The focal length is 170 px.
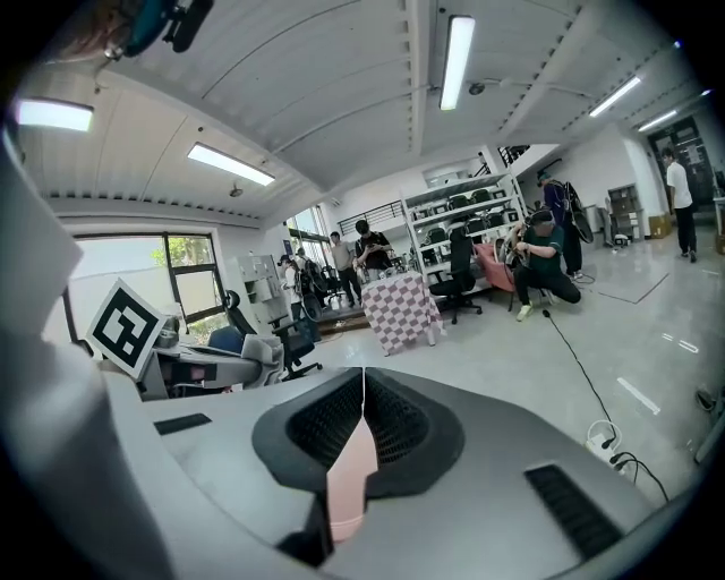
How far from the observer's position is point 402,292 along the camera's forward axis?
1.612 metres

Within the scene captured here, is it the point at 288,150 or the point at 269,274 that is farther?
the point at 269,274

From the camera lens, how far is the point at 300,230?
4.741 metres

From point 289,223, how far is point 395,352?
452.3 cm

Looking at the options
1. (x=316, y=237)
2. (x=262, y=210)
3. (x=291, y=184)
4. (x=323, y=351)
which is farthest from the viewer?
(x=316, y=237)

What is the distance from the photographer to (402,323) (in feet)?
5.401

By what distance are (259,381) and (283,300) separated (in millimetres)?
3491

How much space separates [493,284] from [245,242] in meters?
4.570

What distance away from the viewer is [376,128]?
1.970 m

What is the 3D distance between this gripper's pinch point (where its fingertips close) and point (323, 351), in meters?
2.438

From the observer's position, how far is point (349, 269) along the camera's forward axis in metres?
3.370

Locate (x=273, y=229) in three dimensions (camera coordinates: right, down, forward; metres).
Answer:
(-2.371, -1.451, 4.084)

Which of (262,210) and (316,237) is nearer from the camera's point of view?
(262,210)

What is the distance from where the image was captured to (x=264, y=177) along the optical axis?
184.3cm

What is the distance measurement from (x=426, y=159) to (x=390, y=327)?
10.042 feet

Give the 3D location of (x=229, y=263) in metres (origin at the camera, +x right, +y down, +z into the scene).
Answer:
(-2.418, -0.383, 2.612)

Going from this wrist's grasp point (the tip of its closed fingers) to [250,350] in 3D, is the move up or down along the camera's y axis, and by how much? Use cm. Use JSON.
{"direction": "down", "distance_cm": 3.1}

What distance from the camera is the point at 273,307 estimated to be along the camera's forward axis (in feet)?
10.009

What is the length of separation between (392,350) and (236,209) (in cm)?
380.8

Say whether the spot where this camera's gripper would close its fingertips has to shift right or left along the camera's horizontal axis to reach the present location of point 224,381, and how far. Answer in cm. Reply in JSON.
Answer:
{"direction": "left", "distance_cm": 14.5}

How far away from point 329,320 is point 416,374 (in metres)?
2.216

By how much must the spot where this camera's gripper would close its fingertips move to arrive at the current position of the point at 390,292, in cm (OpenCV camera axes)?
(25.8, 2.5, 152.5)

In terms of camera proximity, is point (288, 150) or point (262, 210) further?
point (262, 210)

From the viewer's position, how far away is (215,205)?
2409mm

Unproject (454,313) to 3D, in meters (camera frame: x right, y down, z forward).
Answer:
(1.122, 0.353, 1.969)

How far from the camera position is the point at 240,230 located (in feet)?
10.336

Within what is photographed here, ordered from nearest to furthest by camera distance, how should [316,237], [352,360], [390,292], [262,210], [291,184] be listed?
[390,292] < [352,360] < [291,184] < [262,210] < [316,237]
